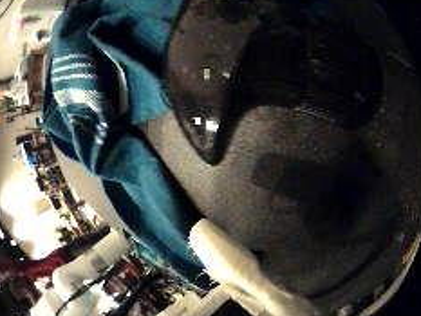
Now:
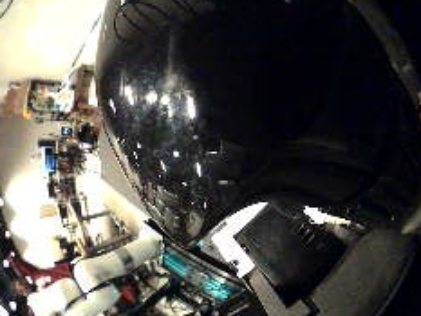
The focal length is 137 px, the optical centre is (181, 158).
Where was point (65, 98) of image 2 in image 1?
[21, 91]
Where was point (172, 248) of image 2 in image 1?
hidden
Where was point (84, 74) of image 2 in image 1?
[34, 61]
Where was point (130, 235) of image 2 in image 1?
hidden
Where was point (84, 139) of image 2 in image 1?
hidden
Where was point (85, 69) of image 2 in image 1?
[34, 54]
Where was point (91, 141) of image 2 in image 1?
hidden
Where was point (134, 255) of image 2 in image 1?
[105, 255]
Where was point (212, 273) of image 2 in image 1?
hidden
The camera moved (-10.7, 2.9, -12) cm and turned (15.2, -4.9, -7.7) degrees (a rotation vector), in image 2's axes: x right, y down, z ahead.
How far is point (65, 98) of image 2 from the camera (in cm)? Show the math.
Same point in image 1: (21, 91)
Lens distortion: too large to triangulate
Depth by eye ≈ 89.5 cm
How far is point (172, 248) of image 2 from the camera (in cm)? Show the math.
Same point in image 1: hidden, so can't triangulate
Depth by eye ≈ 46.1 cm
